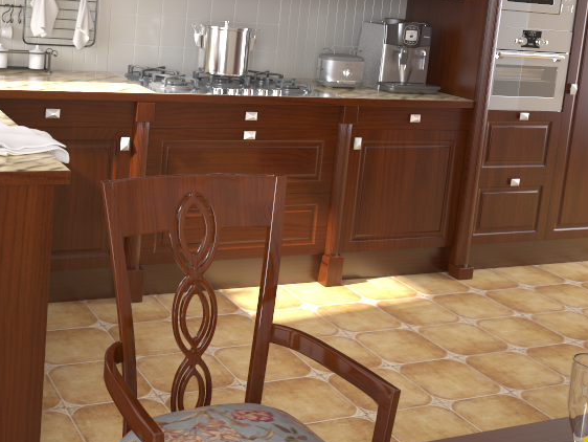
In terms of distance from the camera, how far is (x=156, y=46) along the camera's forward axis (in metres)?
3.98

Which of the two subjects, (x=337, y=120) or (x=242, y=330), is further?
(x=337, y=120)

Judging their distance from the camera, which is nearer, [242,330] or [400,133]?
[242,330]

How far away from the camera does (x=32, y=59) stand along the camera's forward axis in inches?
142

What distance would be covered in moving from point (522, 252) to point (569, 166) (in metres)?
0.48

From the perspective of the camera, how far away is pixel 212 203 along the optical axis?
157 cm

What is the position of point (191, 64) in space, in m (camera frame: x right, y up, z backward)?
(-0.46, 0.70, -4.08)

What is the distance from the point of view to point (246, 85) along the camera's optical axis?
150 inches

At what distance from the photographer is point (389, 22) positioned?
4216 millimetres

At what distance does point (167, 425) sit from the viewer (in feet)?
4.78

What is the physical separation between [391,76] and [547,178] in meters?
0.95

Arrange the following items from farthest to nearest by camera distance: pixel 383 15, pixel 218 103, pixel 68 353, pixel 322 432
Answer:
pixel 383 15, pixel 218 103, pixel 68 353, pixel 322 432

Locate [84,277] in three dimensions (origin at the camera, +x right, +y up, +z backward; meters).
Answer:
(-0.80, -0.21, -3.51)

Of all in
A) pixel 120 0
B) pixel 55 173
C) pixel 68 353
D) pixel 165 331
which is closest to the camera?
pixel 55 173

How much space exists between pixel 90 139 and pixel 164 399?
3.41 ft

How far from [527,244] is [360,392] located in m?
1.85

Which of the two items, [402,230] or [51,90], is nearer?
[51,90]

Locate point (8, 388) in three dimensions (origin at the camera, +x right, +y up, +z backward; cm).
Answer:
(-65, -38, -213)

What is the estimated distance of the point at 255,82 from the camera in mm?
3990

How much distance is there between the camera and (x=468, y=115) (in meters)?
4.17

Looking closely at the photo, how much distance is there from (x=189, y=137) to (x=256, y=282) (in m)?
0.72

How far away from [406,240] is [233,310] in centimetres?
97

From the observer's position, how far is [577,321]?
154 inches
